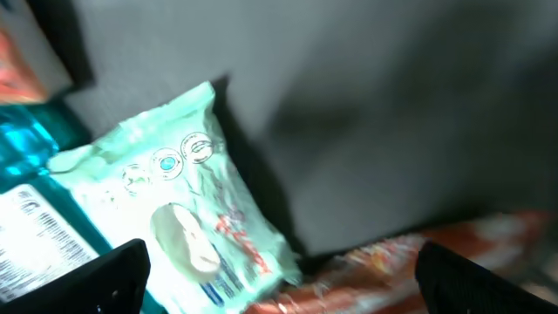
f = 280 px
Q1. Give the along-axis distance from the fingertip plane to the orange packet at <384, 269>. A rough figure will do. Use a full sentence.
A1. To be level with the orange packet at <384, 269>, the gripper must still advance 2 in.

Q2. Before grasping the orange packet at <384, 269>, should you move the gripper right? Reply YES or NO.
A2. YES

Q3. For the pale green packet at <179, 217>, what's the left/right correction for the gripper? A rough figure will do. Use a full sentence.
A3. Centering the tool tip on the pale green packet at <179, 217> calls for a sideways translation of 2 in left.

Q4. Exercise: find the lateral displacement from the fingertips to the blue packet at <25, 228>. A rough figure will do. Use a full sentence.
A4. Taken left-right from the claw, the blue packet at <25, 228> is located 5 in left.

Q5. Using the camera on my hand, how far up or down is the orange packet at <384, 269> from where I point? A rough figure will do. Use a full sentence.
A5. To bring the jaws onto the orange packet at <384, 269> vertically in the wrist view, the gripper should travel 2 in down.

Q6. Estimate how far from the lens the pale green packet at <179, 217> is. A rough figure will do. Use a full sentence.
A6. The estimated depth of the pale green packet at <179, 217> from the camera is 5 in.

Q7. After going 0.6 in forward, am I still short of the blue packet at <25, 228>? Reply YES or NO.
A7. YES

